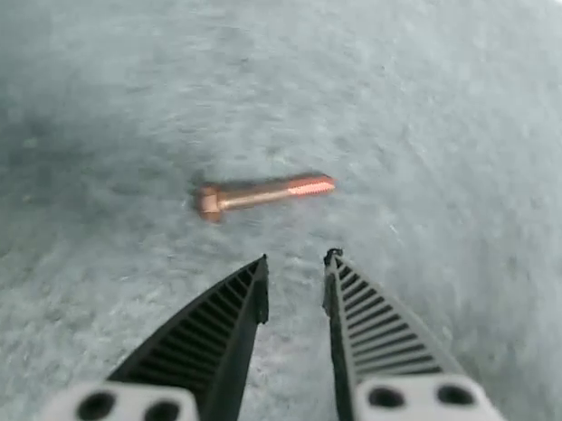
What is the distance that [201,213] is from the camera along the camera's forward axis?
0.20 metres

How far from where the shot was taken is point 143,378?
8.4 centimetres

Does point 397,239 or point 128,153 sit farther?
point 397,239

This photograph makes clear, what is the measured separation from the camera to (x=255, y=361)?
0.19m

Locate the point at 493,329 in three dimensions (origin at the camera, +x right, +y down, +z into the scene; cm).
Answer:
(11.8, 6.6, 22.6)

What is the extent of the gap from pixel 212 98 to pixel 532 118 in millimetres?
219

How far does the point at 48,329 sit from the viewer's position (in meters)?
0.17

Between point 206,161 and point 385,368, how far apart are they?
0.15 metres

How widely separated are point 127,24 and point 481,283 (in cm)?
24.1

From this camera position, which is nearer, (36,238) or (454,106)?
(36,238)

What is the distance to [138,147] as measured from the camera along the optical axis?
0.656 feet

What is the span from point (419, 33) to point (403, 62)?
29mm

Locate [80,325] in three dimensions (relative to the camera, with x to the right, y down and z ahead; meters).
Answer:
(-0.083, 0.048, 0.171)

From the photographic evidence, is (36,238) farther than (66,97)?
No

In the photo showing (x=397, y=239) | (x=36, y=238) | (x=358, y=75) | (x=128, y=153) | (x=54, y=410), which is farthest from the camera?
(x=358, y=75)

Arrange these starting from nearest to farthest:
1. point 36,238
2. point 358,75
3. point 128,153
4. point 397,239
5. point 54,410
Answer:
point 54,410, point 36,238, point 128,153, point 397,239, point 358,75

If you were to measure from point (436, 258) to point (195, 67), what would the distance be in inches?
6.66

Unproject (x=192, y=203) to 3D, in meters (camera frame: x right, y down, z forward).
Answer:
(-0.043, -0.003, 0.199)

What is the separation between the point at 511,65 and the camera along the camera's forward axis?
28.9cm

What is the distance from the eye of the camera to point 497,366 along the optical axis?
0.22 metres

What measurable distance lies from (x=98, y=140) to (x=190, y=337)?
0.14 m

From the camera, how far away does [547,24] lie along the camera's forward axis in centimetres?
31.2

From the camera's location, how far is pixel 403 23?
272 millimetres
